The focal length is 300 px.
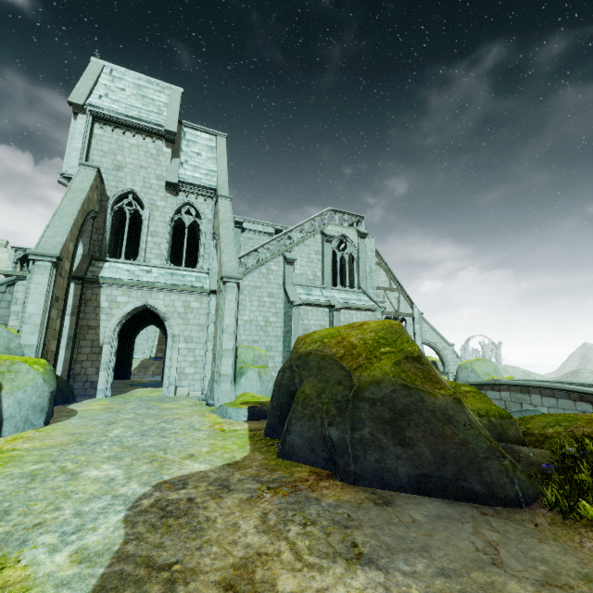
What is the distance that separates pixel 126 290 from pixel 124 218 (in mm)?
9890

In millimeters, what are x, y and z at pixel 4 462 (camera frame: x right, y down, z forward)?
(-5939, 3379, 6023)

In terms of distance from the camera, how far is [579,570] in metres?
3.16

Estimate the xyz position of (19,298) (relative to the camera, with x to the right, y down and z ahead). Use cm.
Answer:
(-1371, 11, 1470)

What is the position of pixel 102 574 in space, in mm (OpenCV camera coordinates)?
(-1988, 2843, 3037)

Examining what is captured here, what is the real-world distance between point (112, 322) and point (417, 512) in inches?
615

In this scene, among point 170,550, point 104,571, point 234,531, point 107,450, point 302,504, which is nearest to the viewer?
point 104,571

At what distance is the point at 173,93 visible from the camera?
68.5 feet

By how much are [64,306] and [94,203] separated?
6.19 metres

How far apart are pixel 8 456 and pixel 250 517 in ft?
19.6

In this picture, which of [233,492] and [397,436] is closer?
[233,492]

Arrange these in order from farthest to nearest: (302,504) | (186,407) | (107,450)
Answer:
(186,407) → (107,450) → (302,504)

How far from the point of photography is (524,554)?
11.3ft

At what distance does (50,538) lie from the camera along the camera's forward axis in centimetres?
360

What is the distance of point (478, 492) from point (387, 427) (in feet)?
5.21

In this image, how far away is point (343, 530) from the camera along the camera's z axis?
3.85 m

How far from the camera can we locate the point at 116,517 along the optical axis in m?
4.07

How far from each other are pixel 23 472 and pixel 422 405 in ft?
25.0

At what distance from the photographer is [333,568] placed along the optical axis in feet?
10.4

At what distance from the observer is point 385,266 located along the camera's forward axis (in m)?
29.4

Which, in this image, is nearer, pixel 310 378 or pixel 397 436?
pixel 397 436

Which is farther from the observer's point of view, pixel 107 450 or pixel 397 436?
pixel 107 450

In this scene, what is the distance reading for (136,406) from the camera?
12398 mm
